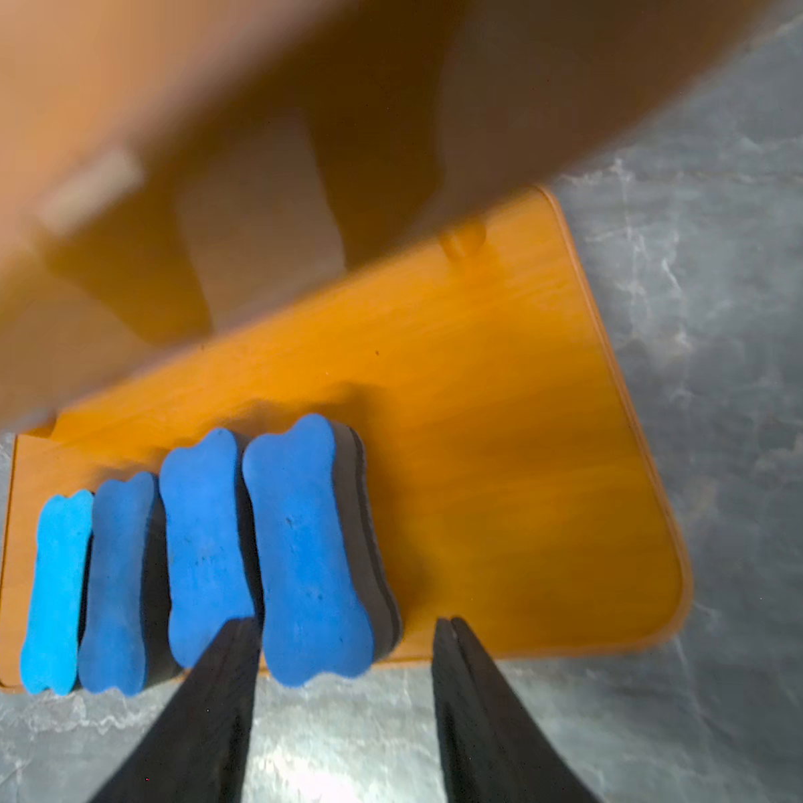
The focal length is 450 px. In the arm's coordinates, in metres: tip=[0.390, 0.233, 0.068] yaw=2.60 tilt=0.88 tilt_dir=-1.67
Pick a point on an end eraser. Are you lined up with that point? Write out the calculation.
End eraser: pixel (313, 556)
Where the gripper would land if lowered vertically: (388, 629)
Gap right in the image ≈ -0.017 m
Gap up in the image ≈ 0.017 m
Image right, in the arm's axes = (cos(yaw), sin(yaw)) = (cos(2.60), sin(2.60)) = (-0.857, 0.516)
Image up, in the arm's axes = (-sin(yaw), cos(yaw)) = (-0.516, -0.857)
Move = gap right × image right + gap up × image up = -0.017 × (-0.857, 0.516) + 0.017 × (-0.516, -0.857) = (0.006, -0.023) m
New position = tip + move = (0.390, 0.233) + (0.006, -0.023) = (0.396, 0.210) m
Distance to move = √(0.006² + (-0.023)²) = 0.024 m
Lined up (within 0.02 m)? 0.024 ≥ 0.02, so no
